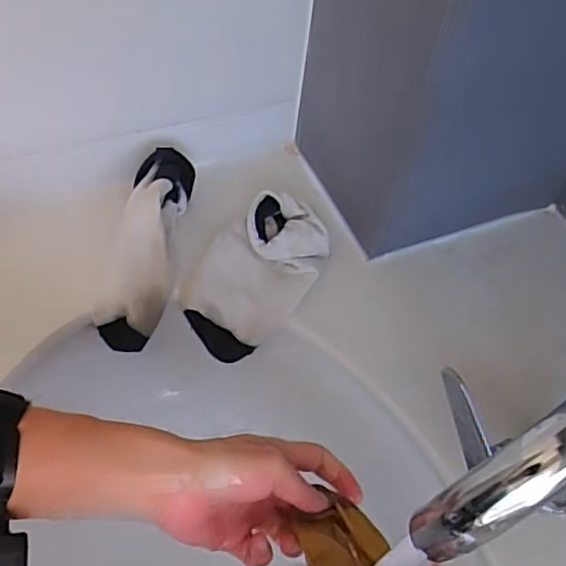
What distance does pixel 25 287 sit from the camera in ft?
1.75

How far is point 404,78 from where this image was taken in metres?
0.62

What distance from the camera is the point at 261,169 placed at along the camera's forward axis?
25.08 inches

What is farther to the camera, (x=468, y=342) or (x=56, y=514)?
(x=468, y=342)

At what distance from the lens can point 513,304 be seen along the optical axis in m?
0.57

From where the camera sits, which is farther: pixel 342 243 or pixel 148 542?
pixel 342 243

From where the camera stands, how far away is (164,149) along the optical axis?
56.8 cm

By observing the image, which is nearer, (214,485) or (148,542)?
(214,485)

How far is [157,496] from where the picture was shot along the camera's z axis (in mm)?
358

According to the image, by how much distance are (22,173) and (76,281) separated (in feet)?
0.36

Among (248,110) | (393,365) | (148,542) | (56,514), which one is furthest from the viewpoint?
(248,110)

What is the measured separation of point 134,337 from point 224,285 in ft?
0.30

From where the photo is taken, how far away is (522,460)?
227mm

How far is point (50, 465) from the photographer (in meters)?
0.33

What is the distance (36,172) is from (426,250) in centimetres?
35.9

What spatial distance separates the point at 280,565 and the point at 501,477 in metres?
0.39

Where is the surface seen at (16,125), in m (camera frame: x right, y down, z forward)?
(-0.224, -0.132, 0.523)

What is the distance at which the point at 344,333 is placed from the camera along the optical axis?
1.771 feet

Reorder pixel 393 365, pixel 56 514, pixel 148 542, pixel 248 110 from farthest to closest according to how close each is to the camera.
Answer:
pixel 248 110 → pixel 393 365 → pixel 148 542 → pixel 56 514

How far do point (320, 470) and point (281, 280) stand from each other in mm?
172

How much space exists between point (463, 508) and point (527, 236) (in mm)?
427

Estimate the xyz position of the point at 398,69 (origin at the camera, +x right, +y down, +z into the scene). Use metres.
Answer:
(0.112, -0.208, 0.620)

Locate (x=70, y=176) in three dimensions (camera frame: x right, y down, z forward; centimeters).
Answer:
(-19.4, -9.7, 56.9)
